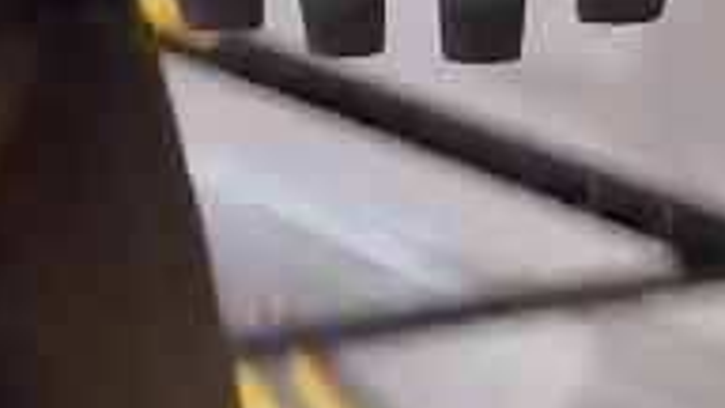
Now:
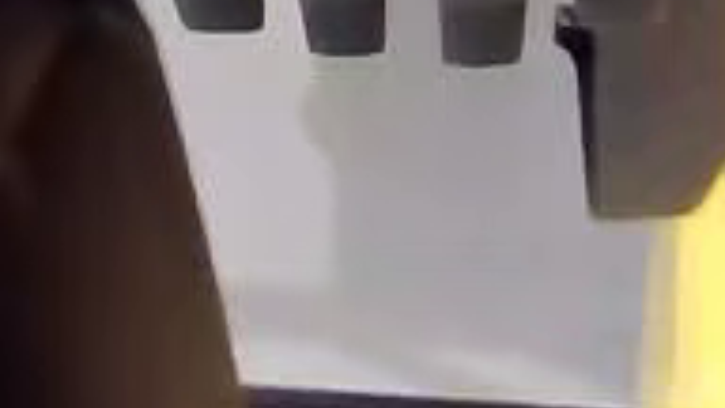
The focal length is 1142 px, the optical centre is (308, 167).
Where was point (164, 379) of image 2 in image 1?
on the gripper
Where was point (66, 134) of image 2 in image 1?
on the gripper
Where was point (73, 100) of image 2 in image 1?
on the gripper
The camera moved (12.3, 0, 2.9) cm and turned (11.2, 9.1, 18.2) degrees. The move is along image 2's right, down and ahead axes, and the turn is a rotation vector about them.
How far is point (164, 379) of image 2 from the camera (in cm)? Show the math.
In image 1: it moves with the camera, so can't triangulate
Depth by eye ~ 7.2 cm
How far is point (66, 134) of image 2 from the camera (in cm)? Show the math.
In image 1: it moves with the camera, so can't triangulate
Depth by eye ~ 6.2 cm
